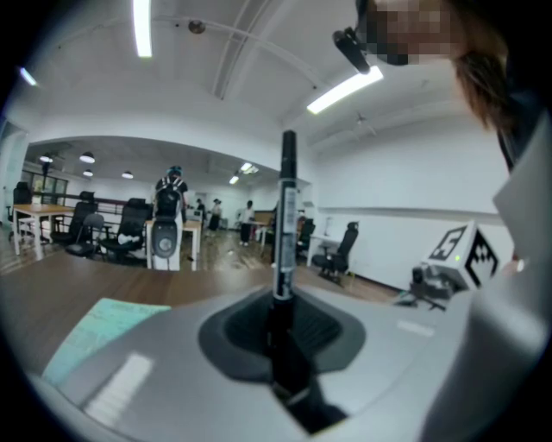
Prompt: Between pixel <288, 110> and the marker seen at <285, 207>, what's the distance? Reply in plain English.
Response: Somewhere around 11 ft.

